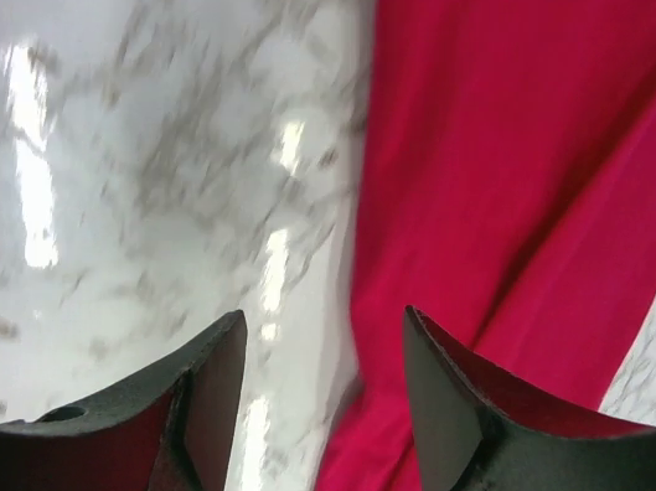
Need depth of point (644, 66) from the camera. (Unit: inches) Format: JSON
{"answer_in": 7.8}
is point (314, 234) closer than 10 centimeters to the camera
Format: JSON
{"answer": false}
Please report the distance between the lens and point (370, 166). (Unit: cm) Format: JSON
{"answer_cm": 17.7}
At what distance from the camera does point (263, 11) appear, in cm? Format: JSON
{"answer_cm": 15.2}
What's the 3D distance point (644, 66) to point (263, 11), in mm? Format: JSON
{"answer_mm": 156}
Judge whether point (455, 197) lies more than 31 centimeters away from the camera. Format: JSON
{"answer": false}
